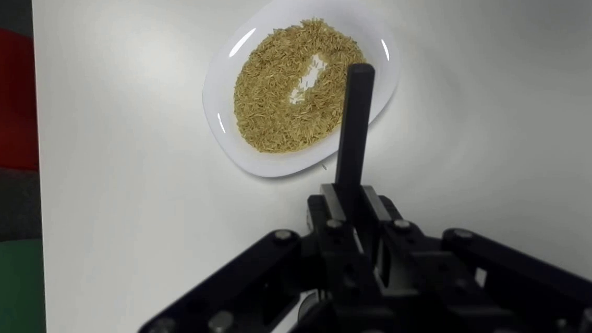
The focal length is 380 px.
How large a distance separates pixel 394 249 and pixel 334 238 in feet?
0.064

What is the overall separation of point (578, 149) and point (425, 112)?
4.78 inches

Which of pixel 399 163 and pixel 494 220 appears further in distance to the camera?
pixel 399 163

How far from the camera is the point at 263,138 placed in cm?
40.4

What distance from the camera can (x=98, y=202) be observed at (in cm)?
51.6

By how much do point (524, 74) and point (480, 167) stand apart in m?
0.091

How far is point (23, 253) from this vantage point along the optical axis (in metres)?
0.895

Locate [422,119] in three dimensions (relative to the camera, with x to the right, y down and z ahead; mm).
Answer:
(120, -45, 364)

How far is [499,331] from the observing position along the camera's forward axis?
0.253 ft

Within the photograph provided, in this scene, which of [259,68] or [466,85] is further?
[259,68]

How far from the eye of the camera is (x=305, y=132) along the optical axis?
0.391 metres

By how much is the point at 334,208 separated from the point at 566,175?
25.3cm

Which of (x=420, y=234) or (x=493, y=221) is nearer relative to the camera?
(x=420, y=234)

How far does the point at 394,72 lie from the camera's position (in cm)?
37.4

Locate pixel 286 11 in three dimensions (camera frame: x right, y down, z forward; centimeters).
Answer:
(-1.2, -18.4, 45.0)

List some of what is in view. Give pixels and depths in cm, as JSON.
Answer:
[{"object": "spoon", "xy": [355, 128], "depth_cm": 16.1}]

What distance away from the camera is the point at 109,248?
482 mm

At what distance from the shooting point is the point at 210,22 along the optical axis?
0.526m
